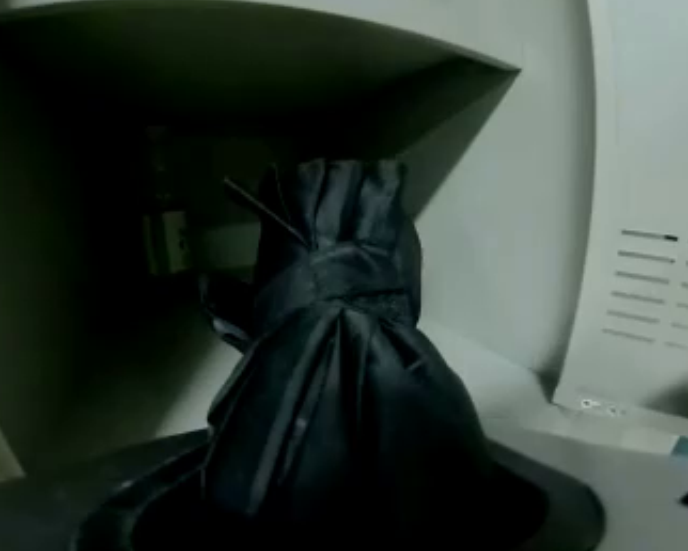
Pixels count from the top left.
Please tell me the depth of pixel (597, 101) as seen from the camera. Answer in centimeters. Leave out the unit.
12.4
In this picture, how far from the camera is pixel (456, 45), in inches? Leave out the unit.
5.1
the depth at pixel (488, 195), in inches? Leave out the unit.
8.0
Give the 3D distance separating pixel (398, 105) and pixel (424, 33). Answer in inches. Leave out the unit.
6.1
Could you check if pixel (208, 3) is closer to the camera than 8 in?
yes
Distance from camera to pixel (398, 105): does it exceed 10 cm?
yes
